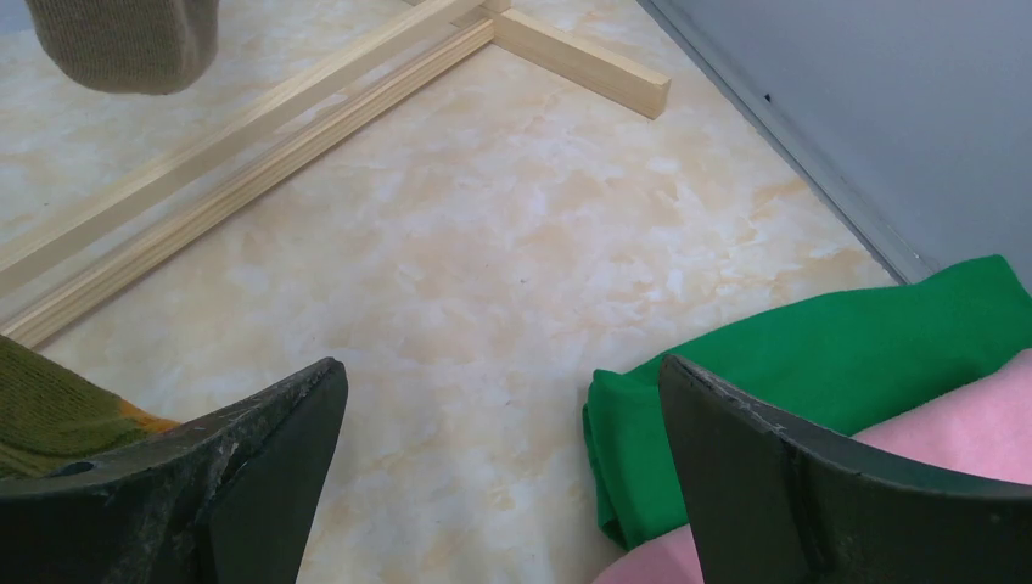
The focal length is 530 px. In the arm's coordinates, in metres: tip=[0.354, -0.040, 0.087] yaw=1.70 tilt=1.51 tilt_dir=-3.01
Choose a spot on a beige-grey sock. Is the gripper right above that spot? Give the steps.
Beige-grey sock: at (130, 45)
Where the gripper would land: (512, 458)
Gap right in the image ≈ -0.109 m
Gap up in the image ≈ 0.081 m
Image right, in the arm's axes = (cos(yaw), sin(yaw)) = (cos(1.70), sin(1.70)) = (-0.129, 0.992)
Image up, in the arm's axes = (-sin(yaw), cos(yaw)) = (-0.992, -0.129)
Move = gap right * image right + gap up * image up = -0.109 * (-0.129, 0.992) + 0.081 * (-0.992, -0.129) = (-0.066, -0.119) m
New position = tip + move = (0.354, -0.040) + (-0.066, -0.119) = (0.288, -0.159) m
Distance to move = sqrt((-0.066)^2 + (-0.119)^2) = 0.136 m
Lined up (within 0.02 m)? 0.136 >= 0.02, so no
